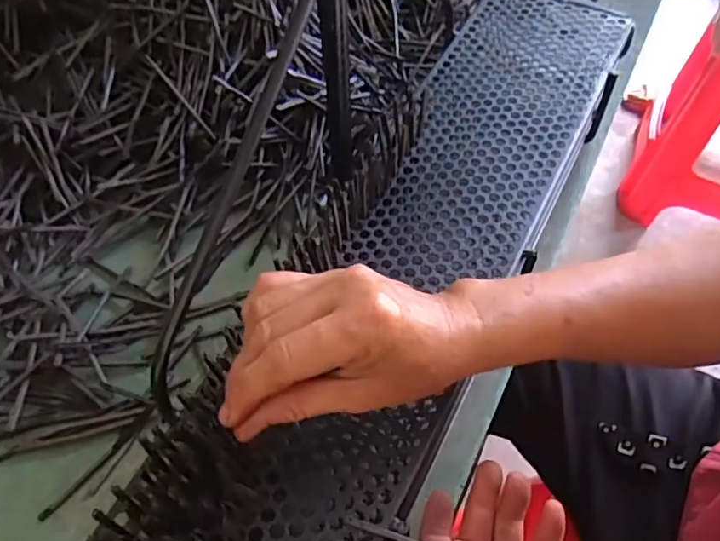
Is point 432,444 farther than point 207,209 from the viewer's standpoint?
No

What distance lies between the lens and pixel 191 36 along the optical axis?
59.3 centimetres

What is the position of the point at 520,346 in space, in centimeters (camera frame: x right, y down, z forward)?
(8.3, 4.0, 29.5)

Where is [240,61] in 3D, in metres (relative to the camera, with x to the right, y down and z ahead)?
(-0.107, -0.188, 0.567)

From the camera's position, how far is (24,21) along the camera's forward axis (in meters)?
0.628

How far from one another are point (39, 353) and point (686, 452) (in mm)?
481

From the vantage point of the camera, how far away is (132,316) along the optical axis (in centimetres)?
47.3

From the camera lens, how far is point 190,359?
0.454 m

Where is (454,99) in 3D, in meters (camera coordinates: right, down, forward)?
(0.081, -0.142, 0.504)

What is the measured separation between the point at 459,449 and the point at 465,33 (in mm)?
383

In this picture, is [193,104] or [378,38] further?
[378,38]

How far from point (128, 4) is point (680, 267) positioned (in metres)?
0.521

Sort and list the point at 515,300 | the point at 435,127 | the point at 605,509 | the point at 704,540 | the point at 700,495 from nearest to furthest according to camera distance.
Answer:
the point at 515,300 < the point at 704,540 < the point at 700,495 < the point at 605,509 < the point at 435,127

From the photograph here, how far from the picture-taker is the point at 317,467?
0.318 meters

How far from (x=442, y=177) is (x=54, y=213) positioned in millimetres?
337

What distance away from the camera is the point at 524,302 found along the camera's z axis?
301 mm

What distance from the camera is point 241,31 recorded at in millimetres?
578

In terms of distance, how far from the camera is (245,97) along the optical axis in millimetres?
533

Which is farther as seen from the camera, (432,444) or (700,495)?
(700,495)

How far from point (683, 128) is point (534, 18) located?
0.764 m

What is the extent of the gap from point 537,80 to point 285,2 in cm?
24.7

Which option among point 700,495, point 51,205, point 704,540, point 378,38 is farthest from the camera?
point 378,38

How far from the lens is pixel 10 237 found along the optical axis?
50.8 cm
